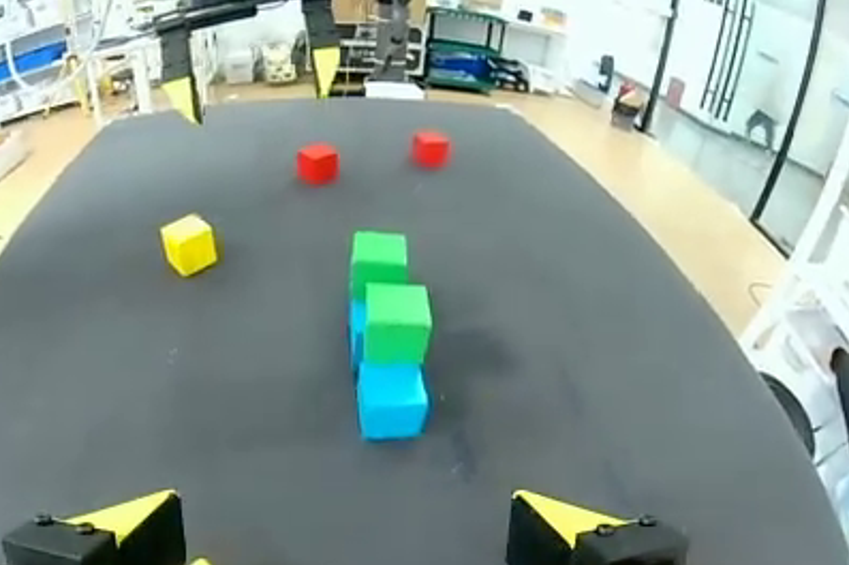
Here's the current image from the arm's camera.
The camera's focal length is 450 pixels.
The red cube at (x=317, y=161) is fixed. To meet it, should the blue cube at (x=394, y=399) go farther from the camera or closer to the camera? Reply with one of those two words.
Farther.

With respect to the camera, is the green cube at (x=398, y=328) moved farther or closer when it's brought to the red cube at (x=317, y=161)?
Farther.

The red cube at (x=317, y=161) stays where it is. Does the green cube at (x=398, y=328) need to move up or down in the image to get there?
Up.

